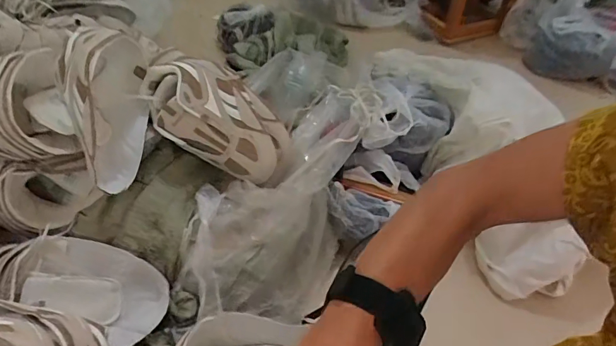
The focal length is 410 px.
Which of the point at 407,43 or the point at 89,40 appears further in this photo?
the point at 407,43

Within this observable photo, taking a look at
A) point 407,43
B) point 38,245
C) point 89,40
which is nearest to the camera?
point 89,40

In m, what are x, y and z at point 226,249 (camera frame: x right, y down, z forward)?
(-0.138, 0.130, 0.705)

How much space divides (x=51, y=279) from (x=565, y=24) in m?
1.60

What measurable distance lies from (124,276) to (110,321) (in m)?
0.07

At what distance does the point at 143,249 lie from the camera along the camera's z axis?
0.70 m

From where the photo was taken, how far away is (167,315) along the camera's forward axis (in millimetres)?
698

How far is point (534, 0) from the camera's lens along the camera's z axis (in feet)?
5.64

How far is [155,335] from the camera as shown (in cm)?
68.5

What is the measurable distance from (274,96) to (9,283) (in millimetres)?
625

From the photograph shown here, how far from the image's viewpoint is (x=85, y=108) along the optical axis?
0.61 meters

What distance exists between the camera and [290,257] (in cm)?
75.2

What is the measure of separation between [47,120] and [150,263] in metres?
0.29

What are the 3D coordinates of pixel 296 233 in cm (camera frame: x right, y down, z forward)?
(-2.0, 10.9, 74.7)

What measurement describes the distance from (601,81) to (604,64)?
56 millimetres

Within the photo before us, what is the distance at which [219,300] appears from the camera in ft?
2.29

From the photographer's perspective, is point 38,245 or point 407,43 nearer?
point 38,245

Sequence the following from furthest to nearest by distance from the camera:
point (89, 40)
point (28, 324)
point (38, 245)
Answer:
1. point (38, 245)
2. point (89, 40)
3. point (28, 324)

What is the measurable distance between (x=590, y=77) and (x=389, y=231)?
1.37m

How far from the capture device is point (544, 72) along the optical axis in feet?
4.05

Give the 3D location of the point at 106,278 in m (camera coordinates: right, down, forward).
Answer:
(-0.339, 0.179, 0.699)

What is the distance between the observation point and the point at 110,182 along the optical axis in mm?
677
